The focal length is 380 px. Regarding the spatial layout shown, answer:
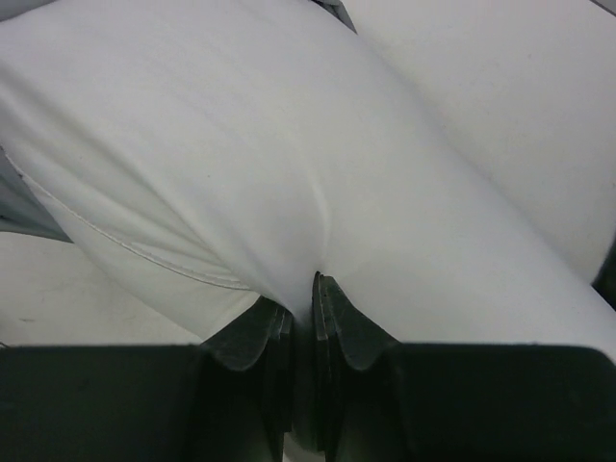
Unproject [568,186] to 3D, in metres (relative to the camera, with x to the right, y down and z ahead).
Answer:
(0.308, -0.051, 0.439)

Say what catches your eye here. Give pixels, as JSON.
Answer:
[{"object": "pillowcase", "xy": [144, 164]}, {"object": "pillow", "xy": [288, 144]}]

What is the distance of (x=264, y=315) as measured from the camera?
0.10 m

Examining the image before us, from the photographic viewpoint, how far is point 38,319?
43.6 cm

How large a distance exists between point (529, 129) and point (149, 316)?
19.45 inches

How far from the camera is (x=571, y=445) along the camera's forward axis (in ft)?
0.09

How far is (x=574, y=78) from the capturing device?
439mm

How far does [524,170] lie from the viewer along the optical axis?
0.44 m

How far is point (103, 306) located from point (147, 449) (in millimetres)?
473

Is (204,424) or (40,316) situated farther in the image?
(40,316)

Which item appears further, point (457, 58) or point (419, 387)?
point (457, 58)

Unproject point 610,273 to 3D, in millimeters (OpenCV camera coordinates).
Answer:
(348, 50, 428)

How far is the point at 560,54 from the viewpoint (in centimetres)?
43.8

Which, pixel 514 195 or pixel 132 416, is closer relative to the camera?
pixel 132 416

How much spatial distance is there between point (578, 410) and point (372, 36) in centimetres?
47.4

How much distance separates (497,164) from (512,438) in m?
0.47

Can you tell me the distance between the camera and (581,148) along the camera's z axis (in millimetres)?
439

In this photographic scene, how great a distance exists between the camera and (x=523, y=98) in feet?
1.44
